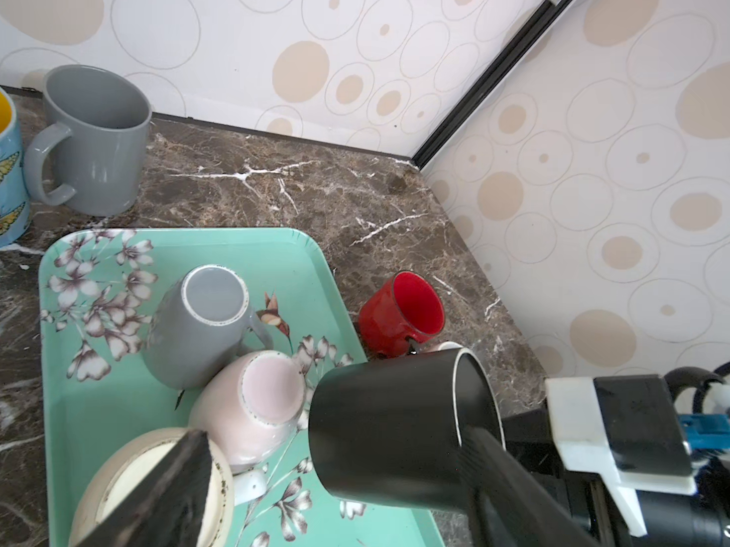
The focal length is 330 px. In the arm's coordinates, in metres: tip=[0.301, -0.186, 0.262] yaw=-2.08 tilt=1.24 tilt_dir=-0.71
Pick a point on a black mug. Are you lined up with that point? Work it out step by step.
Black mug: pixel (384, 425)
Where the gripper would land, going straight down: (176, 526)
Offset right in the image ≈ 0.068 m
Offset up in the image ≈ 0.031 m
Image right, in the arm's axes = (cos(yaw), sin(yaw)) = (cos(-2.08), sin(-2.08)) = (-0.487, -0.873)
Image up, in the arm's axes = (-sin(yaw), cos(yaw)) = (0.873, -0.487)
Move = offset right × image right + offset up × image up = 0.068 × (-0.487, -0.873) + 0.031 × (0.873, -0.487) = (-0.006, -0.074) m
Target = tip + move = (0.301, -0.186) + (-0.006, -0.074) = (0.295, -0.260) m
Length of the move = √((-0.006)² + (-0.074)²) = 0.074 m
Lined up (within 0.02 m)? 0.074 ≥ 0.02, so no
